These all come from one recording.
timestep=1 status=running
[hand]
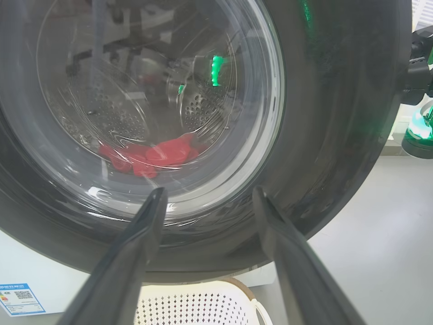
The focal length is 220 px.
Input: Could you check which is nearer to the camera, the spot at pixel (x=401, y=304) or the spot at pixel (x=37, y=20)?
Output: spot at pixel (x=37, y=20)
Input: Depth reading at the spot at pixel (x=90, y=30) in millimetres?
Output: 251
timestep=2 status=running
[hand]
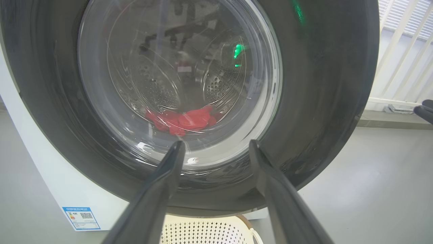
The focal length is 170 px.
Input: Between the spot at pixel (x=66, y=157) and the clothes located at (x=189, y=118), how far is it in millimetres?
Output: 243
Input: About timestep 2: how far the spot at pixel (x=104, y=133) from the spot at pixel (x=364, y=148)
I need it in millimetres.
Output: 1393
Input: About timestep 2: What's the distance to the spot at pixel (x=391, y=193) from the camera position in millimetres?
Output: 722
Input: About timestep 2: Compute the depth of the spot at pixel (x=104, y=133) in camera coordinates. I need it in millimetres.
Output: 310
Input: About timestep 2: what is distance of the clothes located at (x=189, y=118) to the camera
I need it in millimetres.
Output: 395
